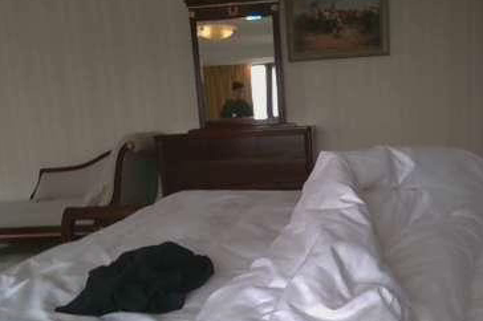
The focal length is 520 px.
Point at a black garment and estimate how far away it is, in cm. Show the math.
Pixel: (151, 277)
Edges: (77, 295), (212, 267)
Span in pixels = sqrt((212 - 77)^2 + (295 - 267)^2) = 138 px
Actual span ≈ 27.5 cm
Distance from the camera = focal length * actual span / span in pixels = 520 * 27.5 / 138 = 103.6 cm
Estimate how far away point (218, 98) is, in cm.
418.8
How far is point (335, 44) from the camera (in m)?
4.076
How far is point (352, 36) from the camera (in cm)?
405.5
